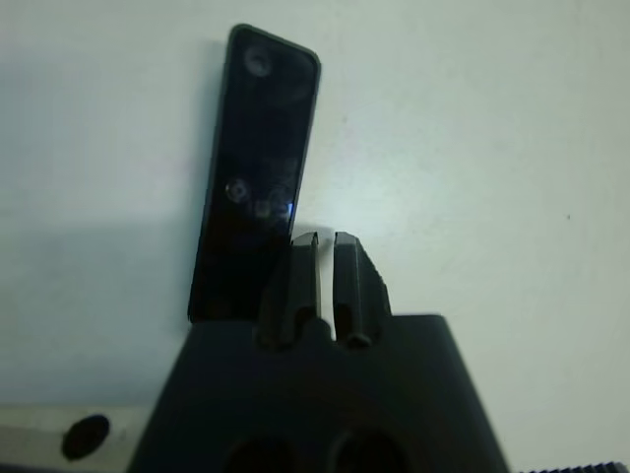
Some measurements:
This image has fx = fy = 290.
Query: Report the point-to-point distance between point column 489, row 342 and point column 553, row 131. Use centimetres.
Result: about 11.7 cm
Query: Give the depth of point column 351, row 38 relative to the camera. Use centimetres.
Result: about 10.5 cm
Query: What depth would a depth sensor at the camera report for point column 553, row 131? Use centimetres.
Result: about 14.8 cm
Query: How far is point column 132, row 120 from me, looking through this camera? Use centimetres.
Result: about 8.9 cm
